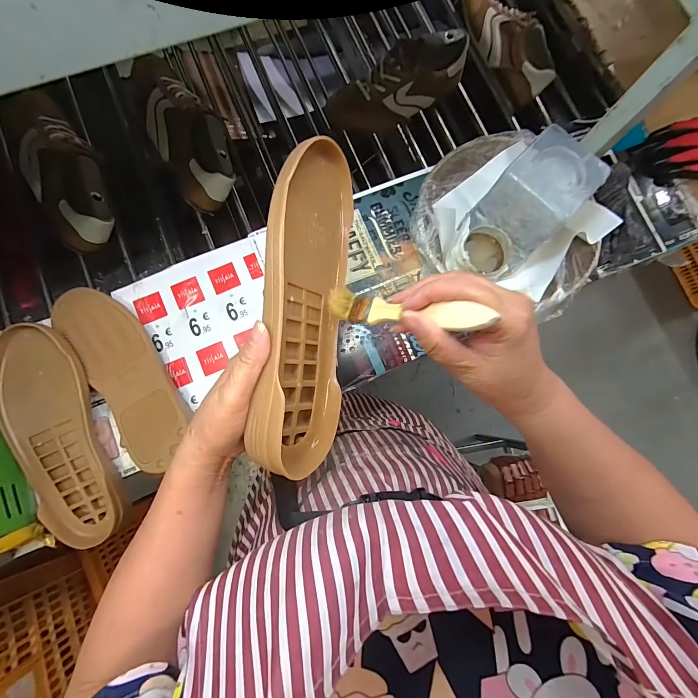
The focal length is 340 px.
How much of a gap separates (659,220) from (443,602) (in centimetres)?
69.8

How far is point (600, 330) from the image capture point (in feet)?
4.194

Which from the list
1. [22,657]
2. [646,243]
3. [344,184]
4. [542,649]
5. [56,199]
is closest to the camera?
[542,649]

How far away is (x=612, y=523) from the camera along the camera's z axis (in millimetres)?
257

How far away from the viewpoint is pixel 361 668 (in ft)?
0.568

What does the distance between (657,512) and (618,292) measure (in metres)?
1.328

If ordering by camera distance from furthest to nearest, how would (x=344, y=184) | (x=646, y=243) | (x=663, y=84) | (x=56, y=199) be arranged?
(x=646, y=243) → (x=56, y=199) → (x=663, y=84) → (x=344, y=184)

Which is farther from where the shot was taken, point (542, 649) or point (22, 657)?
point (22, 657)

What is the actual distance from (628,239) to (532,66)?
358 mm

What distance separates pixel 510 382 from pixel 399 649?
0.164m

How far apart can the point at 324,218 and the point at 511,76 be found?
563mm

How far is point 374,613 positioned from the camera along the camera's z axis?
19.5 cm

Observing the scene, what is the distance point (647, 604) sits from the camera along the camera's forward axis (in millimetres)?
175

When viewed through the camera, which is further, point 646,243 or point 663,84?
point 646,243

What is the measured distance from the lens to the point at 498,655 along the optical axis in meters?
0.167

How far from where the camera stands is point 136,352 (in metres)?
0.465

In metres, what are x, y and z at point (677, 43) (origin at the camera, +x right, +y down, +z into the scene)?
(0.346, -0.322, 0.359)

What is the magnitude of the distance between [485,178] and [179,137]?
0.480m

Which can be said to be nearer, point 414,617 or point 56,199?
point 414,617

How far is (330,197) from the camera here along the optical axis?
328 mm

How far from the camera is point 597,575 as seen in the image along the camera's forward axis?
0.183 meters

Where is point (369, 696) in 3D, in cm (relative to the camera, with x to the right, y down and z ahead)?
(1.0, 16.7, 16.4)

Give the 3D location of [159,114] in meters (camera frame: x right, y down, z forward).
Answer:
(-0.299, -0.370, 0.537)
